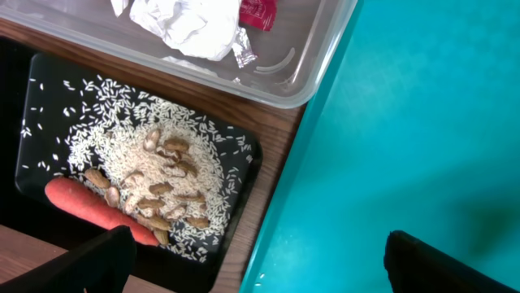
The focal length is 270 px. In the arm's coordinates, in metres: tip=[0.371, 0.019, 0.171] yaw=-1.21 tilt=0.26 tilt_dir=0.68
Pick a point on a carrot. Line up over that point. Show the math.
Carrot: at (69, 195)
Going straight down, the gripper lands at: (274, 144)
Error right in the image ~ -0.216 m
Error up in the image ~ -0.057 m
Image right, in the arm's axes = (cos(yaw), sin(yaw)) = (cos(-1.21), sin(-1.21)) = (0.353, -0.936)
Image up, in the arm's axes = (-sin(yaw), cos(yaw)) = (0.936, 0.353)
Move = error right * image right + error up * image up = -0.216 * (0.353, -0.936) + (-0.057) * (0.936, 0.353) = (-0.130, 0.182) m
Target = tip + move = (0.371, 0.019) + (-0.130, 0.182) = (0.241, 0.201) m
Length of the move = sqrt((-0.130)**2 + 0.182**2) = 0.224 m
Lined up before moving (within 0.02 m)? 0.224 >= 0.02, so no
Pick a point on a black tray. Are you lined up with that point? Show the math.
Black tray: at (29, 215)
Going straight down, the gripper lands at: (274, 144)
Error right in the image ~ -0.278 m
Error up in the image ~ -0.088 m
Image right, in the arm's axes = (cos(yaw), sin(yaw)) = (cos(-1.21), sin(-1.21)) = (0.353, -0.936)
Image up, in the arm's axes = (-sin(yaw), cos(yaw)) = (0.936, 0.353)
Move = error right * image right + error up * image up = -0.278 * (0.353, -0.936) + (-0.088) * (0.936, 0.353) = (-0.181, 0.229) m
Target = tip + move = (0.371, 0.019) + (-0.181, 0.229) = (0.190, 0.248) m
Length of the move = sqrt((-0.181)**2 + 0.229**2) = 0.292 m
Lined up (within 0.02 m)? 0.292 >= 0.02, so no
